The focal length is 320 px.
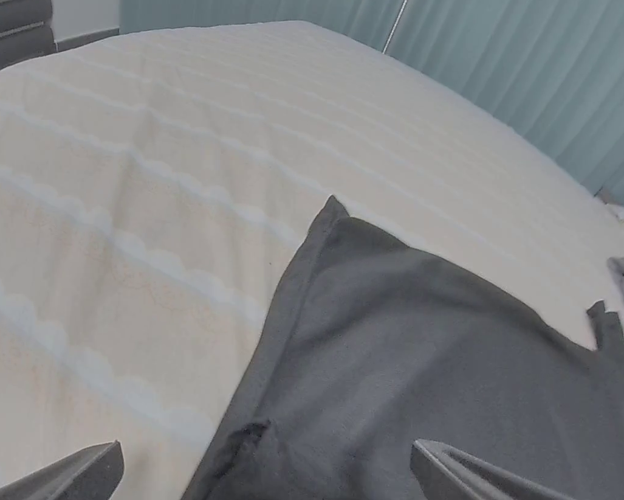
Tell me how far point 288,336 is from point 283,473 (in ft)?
0.235

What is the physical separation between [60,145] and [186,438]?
260 millimetres

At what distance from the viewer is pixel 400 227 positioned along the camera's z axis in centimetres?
30.2

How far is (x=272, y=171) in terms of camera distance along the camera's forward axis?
28.6cm

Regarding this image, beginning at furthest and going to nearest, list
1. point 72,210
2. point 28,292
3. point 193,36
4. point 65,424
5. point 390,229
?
point 193,36
point 390,229
point 72,210
point 28,292
point 65,424

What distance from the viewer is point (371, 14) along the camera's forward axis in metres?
1.331

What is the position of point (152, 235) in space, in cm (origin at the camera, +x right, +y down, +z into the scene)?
(-10.3, -1.1, 19.0)

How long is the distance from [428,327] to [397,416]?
0.076m

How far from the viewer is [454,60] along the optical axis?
52.61 inches

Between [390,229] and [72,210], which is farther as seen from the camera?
[390,229]

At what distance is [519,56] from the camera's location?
1219 mm

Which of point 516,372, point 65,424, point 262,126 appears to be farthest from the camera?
point 262,126

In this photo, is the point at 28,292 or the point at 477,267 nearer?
the point at 28,292

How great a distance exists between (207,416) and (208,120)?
0.290m

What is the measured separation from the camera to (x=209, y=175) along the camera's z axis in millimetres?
251

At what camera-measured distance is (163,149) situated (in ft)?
0.834

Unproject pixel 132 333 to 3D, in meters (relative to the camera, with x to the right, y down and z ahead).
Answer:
(-0.094, 0.042, 0.144)

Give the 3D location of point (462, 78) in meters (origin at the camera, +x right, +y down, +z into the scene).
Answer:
(0.722, -0.821, 1.372)

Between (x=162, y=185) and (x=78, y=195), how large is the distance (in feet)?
0.208

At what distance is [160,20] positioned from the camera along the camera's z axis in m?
1.647

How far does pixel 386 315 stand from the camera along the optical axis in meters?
0.209

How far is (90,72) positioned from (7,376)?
1.297 feet

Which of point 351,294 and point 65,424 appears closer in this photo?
point 65,424
